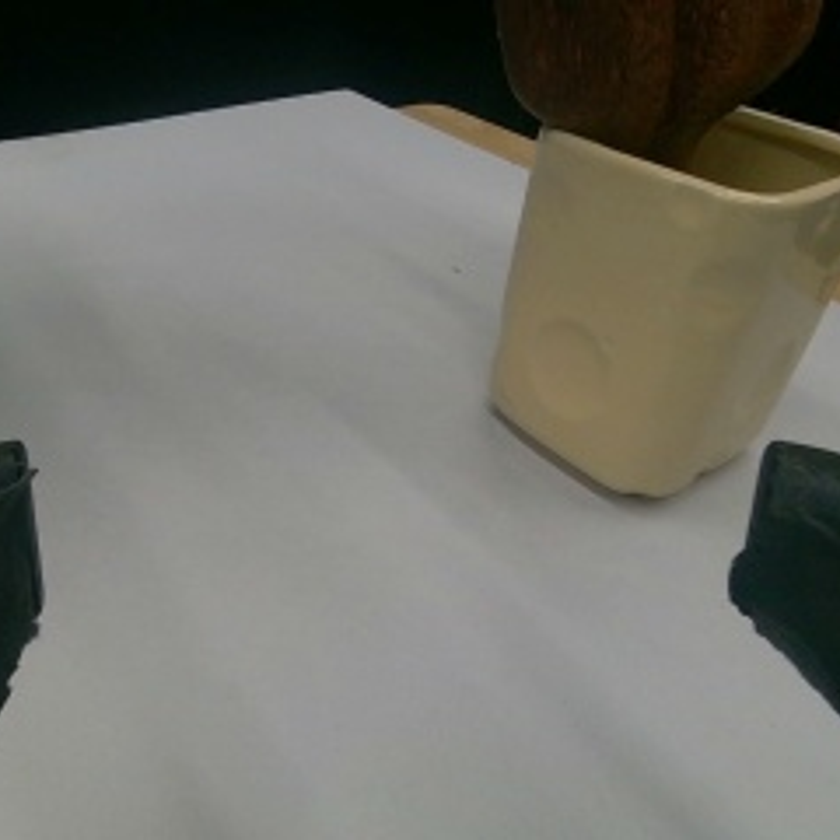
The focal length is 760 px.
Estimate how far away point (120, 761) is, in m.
0.182
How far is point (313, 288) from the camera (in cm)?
36.9
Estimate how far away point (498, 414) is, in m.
0.296
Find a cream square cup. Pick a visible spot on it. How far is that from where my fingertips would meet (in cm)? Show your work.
Where the fingertips would meet: at (384, 463), depth ≈ 11.2 cm
Cream square cup: at (677, 267), depth ≈ 20.5 cm
Ahead = object depth - fingertip depth = 20.5 - 11.2 = 9.3 cm
Right of the fingertips ≈ 8.6 cm
Down from the fingertips ≈ -4.7 cm
Distance = √(ahead² + right² + down²) = √(9.3² + 8.6² + (-4.7)²) = 13.5 cm
